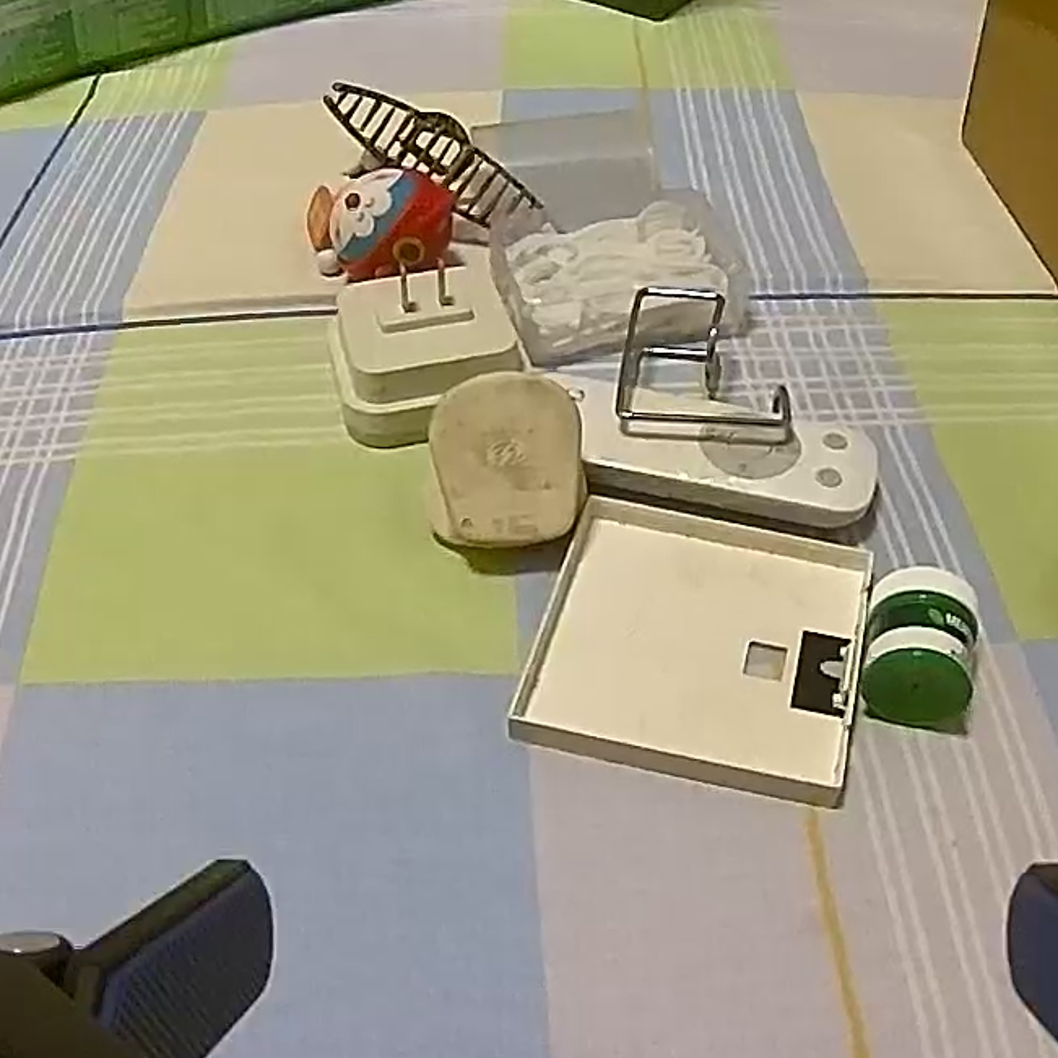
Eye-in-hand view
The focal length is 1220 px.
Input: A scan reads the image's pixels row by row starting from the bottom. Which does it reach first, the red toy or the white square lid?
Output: the white square lid
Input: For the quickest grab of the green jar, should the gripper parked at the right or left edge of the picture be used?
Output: right
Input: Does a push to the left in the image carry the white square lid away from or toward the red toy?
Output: toward
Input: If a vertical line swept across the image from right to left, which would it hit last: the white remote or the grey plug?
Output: the grey plug
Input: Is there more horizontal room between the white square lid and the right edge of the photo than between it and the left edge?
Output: no
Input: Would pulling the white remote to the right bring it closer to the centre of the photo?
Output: no
